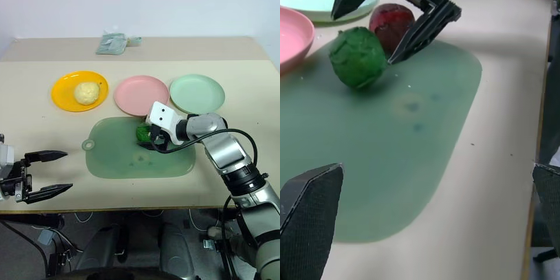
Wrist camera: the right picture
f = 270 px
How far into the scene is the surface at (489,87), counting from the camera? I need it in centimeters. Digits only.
32.2

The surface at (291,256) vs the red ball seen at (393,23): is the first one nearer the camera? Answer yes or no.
Yes.

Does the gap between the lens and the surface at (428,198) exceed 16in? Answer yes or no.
No.

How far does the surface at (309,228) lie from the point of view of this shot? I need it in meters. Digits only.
0.069

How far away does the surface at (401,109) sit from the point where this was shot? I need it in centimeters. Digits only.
27.6

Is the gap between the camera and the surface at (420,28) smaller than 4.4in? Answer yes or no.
No.

